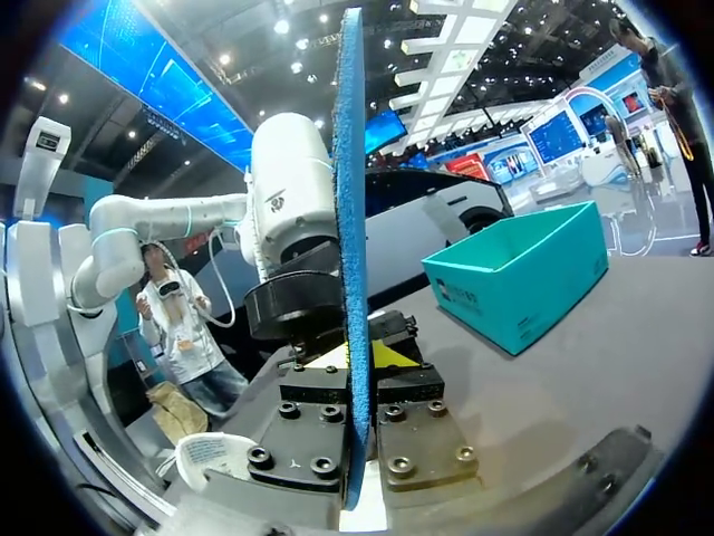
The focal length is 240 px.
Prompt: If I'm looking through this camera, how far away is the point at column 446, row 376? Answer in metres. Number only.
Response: 0.319

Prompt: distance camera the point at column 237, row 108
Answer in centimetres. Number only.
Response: 450.9

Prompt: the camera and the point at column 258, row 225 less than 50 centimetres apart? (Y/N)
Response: Y

